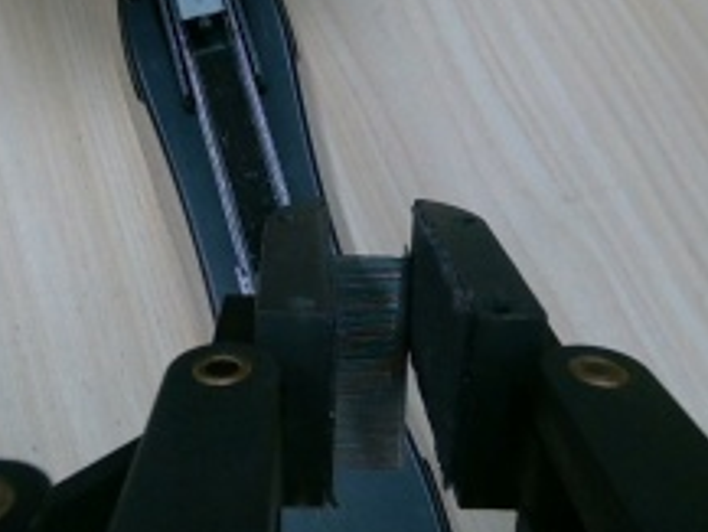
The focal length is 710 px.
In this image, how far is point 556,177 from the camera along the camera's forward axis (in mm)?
224

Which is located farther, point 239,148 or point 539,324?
point 239,148

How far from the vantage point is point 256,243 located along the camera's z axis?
0.190 meters

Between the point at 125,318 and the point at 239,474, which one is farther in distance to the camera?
the point at 125,318

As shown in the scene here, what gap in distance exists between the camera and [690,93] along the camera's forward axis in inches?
9.23

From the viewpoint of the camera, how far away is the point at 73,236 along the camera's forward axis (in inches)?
8.33

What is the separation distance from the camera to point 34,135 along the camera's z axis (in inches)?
8.61

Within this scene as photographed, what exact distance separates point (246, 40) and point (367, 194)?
6.0 cm

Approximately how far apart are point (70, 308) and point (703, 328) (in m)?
0.187

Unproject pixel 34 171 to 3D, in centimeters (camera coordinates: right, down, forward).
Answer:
(-10.1, -3.0, 21.6)

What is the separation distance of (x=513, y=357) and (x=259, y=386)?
0.091 ft

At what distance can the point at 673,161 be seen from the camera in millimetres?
228

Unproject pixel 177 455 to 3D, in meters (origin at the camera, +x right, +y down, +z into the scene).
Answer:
(-0.015, 0.016, 0.061)

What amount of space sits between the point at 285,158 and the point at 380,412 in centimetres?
11.1

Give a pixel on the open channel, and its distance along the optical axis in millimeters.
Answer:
(213, 119), 190 millimeters

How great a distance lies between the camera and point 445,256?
9.0 cm

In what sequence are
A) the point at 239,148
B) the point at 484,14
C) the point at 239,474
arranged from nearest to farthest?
the point at 239,474, the point at 239,148, the point at 484,14

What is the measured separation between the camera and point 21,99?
0.221 meters
